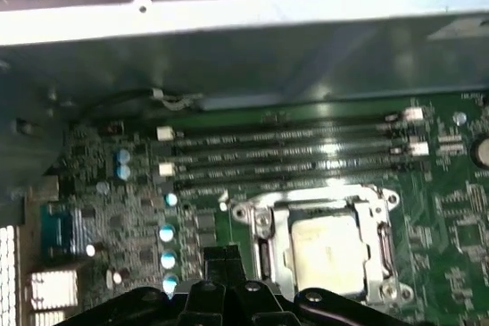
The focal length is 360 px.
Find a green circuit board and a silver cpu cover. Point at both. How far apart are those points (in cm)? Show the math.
Green circuit board: at (111, 173), depth ≈ 21.5 cm
Silver cpu cover: at (319, 237), depth ≈ 20.4 cm
Difference in the image plane ≈ 12.8 cm
Depth difference = 21.5 - 20.4 = 1.1 cm
Total distance = √(difference in the image plane² + depth difference²) = √(12.8² + 1.1²) = 12.8 cm
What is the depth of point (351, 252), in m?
0.204
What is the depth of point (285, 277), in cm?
20.2
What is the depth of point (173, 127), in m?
0.219
